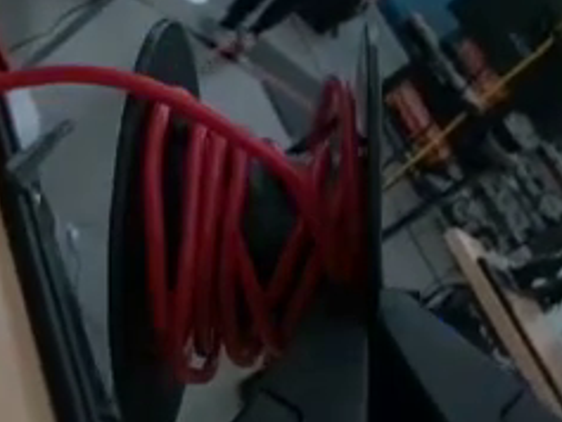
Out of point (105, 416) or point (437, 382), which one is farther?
point (105, 416)

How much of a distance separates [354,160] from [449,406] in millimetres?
50

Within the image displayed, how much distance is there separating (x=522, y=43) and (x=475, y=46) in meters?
0.20

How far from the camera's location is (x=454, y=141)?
265.0 centimetres

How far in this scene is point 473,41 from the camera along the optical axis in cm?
267.4

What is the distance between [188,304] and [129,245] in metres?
0.01

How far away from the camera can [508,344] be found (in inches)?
89.44

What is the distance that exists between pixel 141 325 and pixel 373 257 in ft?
0.12

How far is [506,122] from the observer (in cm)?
254.0

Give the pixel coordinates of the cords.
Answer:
[228, 243]

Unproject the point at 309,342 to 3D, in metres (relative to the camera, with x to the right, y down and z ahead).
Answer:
(0.003, 0.014, 0.085)

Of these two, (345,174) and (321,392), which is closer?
(321,392)

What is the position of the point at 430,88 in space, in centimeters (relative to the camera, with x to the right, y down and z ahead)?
(54.4, -44.3, 277.3)

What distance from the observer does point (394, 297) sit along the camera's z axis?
0.330 ft

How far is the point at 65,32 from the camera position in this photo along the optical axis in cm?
190.6

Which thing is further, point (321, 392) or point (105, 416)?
point (105, 416)

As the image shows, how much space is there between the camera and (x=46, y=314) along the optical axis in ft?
1.79

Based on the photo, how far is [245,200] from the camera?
11.9 cm
